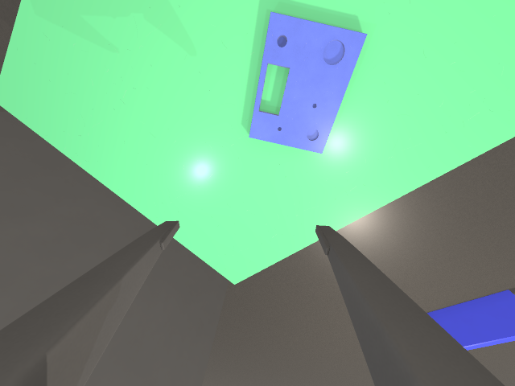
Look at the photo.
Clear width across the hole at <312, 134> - 2.1 centimeters
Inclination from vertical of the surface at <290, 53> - 90°
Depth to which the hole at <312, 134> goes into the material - 0.5 centimeters
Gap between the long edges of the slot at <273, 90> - 3.6 centimeters
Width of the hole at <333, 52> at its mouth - 3.1 centimeters
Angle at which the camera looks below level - 61°
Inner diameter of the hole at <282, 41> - 1.5 centimeters
